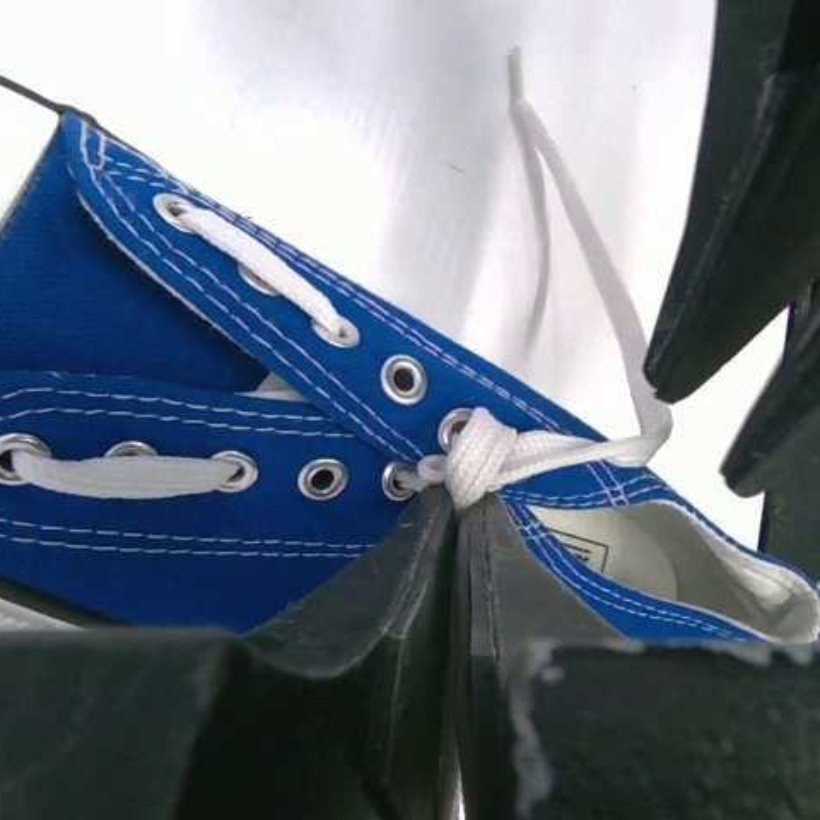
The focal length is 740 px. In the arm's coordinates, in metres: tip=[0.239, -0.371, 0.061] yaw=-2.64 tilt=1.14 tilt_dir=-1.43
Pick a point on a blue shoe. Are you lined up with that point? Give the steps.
Blue shoe: at (175, 417)
Spot straight below the gripper: (344, 503)
Error right in the image ≈ -0.054 m
Error up in the image ≈ 0.014 m
Image right, in the arm's axes = (cos(yaw), sin(yaw)) = (cos(-2.64), sin(-2.64)) = (-0.877, -0.481)
Image up, in the arm's axes = (-sin(yaw), cos(yaw)) = (0.481, -0.877)
Move = error right × image right + error up × image up = -0.054 × (-0.877, -0.481) + 0.014 × (0.481, -0.877) = (0.054, 0.014) m
Goal = tip + move = (0.239, -0.371) + (0.054, 0.014) = (0.293, -0.357) m
Length of the move = √(0.054² + 0.014²) = 0.056 m
Lined up (within 0.02 m)? 0.056 ≥ 0.02, so no
